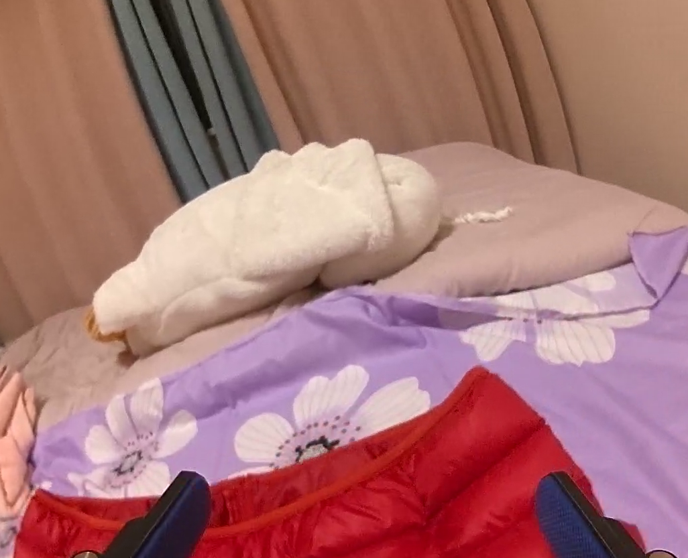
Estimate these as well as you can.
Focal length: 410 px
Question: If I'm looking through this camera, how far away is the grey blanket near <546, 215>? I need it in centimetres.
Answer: 53.7 cm from the camera.

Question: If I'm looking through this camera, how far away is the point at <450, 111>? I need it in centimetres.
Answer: 120.6 cm from the camera.

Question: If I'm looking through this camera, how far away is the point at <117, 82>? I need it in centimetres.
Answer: 110.7 cm from the camera.

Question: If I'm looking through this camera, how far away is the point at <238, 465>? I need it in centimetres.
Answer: 39.1 cm from the camera.

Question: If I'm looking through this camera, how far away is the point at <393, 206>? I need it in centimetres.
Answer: 52.8 cm from the camera.

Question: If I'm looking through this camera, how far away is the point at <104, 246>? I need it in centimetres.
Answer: 126.4 cm from the camera.

